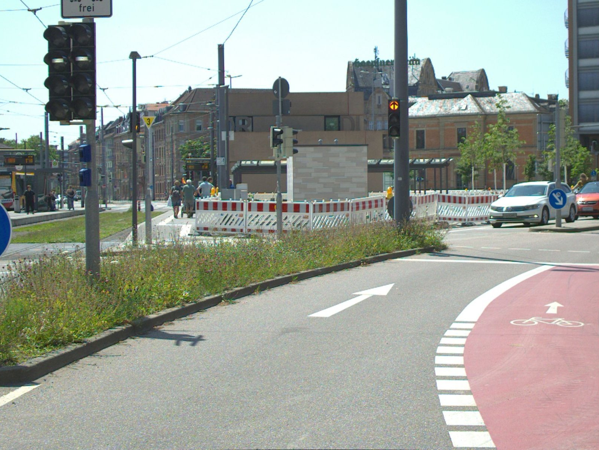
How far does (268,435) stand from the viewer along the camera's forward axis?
7.99 metres

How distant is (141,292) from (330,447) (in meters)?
7.61

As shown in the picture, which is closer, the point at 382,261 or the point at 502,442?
the point at 502,442

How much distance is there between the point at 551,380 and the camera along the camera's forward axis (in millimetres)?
10288

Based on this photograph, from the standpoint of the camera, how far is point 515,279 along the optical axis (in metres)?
20.7

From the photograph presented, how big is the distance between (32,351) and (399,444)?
4.08 meters

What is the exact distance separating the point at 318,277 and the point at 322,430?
1211 cm

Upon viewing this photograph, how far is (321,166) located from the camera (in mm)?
46240

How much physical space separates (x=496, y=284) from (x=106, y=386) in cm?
1095

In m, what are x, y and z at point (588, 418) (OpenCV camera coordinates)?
(1.96, 1.30, 8.67)

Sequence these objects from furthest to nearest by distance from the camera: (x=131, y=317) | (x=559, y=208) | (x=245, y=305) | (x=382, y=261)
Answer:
(x=559, y=208) → (x=382, y=261) → (x=245, y=305) → (x=131, y=317)

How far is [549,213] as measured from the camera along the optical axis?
41.1m

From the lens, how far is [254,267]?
1811 centimetres

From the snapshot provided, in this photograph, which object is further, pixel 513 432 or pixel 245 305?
pixel 245 305

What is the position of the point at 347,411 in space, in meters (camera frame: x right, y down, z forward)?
(0.33, 1.28, 8.93)

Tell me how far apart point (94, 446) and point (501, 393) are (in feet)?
11.2

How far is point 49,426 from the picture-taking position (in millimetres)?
8280

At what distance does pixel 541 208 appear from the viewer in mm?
41214

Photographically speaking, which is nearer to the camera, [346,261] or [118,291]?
[118,291]

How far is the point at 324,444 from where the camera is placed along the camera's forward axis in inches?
307

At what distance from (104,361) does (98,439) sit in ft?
10.7

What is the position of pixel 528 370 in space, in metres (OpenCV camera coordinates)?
(1.95, 1.23, 10.92)

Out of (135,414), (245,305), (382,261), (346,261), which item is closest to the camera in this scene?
(135,414)
